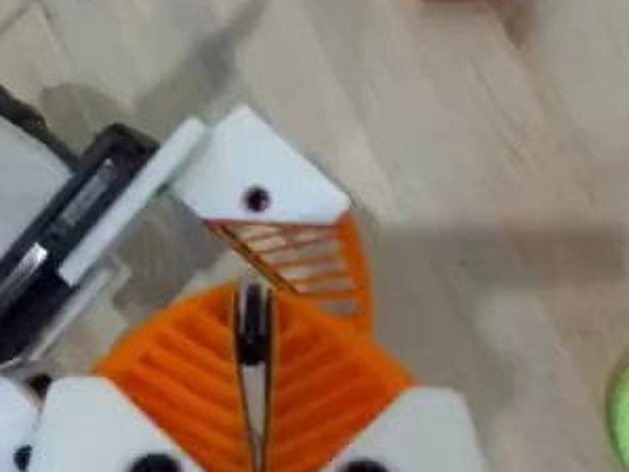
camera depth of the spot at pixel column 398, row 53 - 0.44 metres
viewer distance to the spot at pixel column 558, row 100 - 0.43 metres
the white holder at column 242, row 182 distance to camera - 0.27 metres
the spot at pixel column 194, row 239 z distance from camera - 0.45 metres
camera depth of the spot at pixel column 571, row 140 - 0.43 metres
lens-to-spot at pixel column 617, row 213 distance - 0.43 metres
